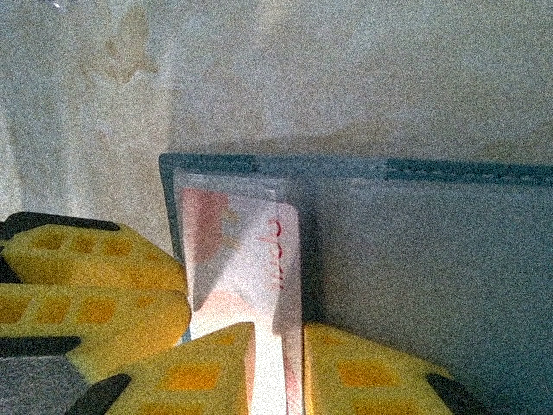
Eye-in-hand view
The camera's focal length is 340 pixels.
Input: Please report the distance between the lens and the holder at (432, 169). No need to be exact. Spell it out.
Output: seven centimetres
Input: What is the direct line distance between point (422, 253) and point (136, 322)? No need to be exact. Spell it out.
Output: eight centimetres
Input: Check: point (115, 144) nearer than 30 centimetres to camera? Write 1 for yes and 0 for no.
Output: 1
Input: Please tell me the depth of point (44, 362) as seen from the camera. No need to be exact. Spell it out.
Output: nine centimetres
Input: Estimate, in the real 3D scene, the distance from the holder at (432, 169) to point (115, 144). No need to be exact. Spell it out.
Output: sixteen centimetres
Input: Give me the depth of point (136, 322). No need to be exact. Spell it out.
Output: ten centimetres
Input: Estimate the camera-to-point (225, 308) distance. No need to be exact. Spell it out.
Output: eleven centimetres
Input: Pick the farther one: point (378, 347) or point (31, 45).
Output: point (31, 45)
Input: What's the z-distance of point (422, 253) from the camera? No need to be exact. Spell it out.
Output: eight centimetres
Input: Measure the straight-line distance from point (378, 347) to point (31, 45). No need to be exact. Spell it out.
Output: twenty-eight centimetres
